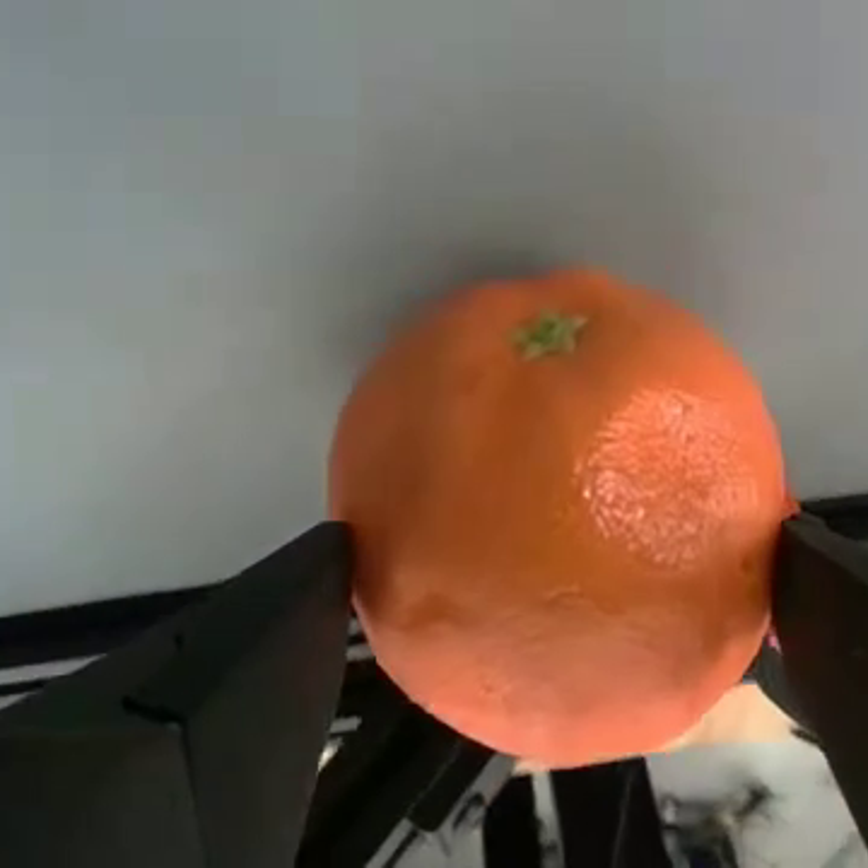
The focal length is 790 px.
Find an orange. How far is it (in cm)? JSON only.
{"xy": [560, 507], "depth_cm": 8.9}
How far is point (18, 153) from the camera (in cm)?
10.4
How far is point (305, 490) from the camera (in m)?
0.156
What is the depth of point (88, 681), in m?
0.064
